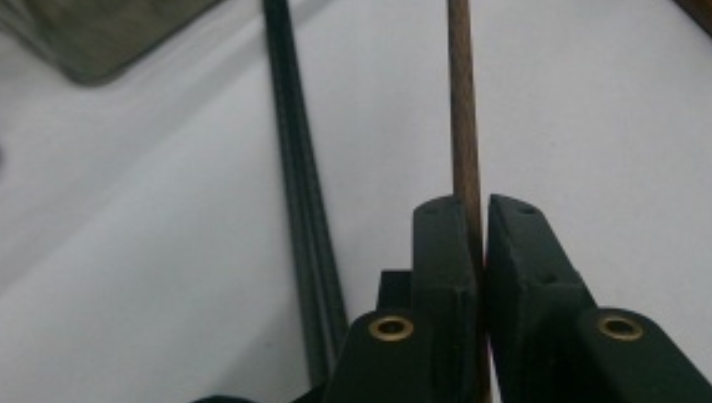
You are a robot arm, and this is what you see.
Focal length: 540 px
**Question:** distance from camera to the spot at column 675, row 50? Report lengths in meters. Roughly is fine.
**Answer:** 0.22m

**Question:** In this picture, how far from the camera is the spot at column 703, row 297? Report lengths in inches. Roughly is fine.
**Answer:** 6in

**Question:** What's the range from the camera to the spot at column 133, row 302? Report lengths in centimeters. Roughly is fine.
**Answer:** 16cm

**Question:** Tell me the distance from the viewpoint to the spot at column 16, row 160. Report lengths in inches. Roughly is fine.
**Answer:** 7in

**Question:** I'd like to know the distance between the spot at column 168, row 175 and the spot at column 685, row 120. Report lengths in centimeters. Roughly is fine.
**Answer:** 19cm

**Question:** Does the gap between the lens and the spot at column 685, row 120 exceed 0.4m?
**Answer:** No

